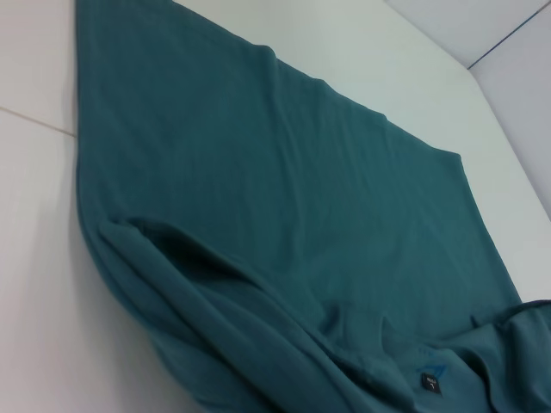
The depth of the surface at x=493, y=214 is 71.7 cm.
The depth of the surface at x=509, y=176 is 86.5 cm.
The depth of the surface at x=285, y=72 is 51.9 cm.
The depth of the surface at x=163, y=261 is 27.0 cm.
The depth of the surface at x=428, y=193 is 59.3 cm.
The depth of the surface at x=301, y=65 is 56.4 cm.
